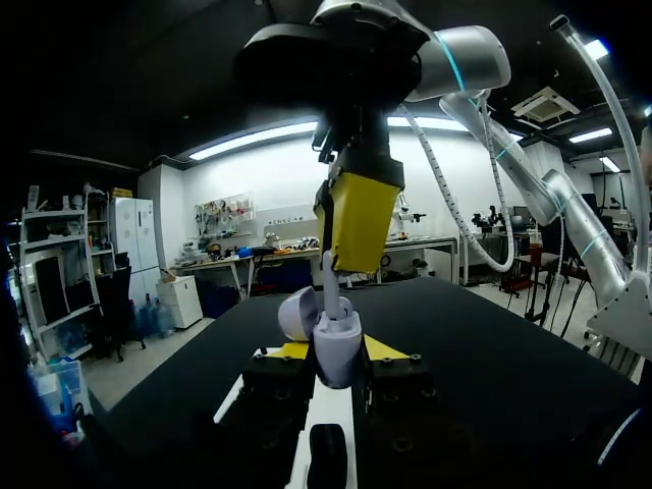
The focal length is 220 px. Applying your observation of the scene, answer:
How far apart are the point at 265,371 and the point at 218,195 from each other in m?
3.744

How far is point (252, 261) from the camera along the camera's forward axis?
2.531 meters

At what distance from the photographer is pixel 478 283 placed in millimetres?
2714

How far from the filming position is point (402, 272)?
9.994 ft

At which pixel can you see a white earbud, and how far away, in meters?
[331,288], 0.095 meters

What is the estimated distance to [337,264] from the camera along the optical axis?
0.086 meters

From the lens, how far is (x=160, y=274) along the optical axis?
8.201 ft

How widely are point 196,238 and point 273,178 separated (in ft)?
5.651

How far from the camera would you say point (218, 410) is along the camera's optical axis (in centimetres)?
17.6

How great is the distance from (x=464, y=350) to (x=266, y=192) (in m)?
3.280

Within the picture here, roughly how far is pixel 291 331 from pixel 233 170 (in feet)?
12.124

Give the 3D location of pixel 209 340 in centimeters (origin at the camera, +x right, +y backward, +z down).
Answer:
(-28.4, -37.4, 18.2)

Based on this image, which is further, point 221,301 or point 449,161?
point 449,161

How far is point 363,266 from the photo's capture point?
8.8 centimetres

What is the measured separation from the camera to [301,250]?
2.718 metres

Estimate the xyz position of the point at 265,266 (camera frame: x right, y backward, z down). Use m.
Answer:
(-1.032, -2.798, 0.135)

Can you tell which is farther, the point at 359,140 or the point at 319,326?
the point at 319,326

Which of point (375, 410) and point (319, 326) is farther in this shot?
point (319, 326)
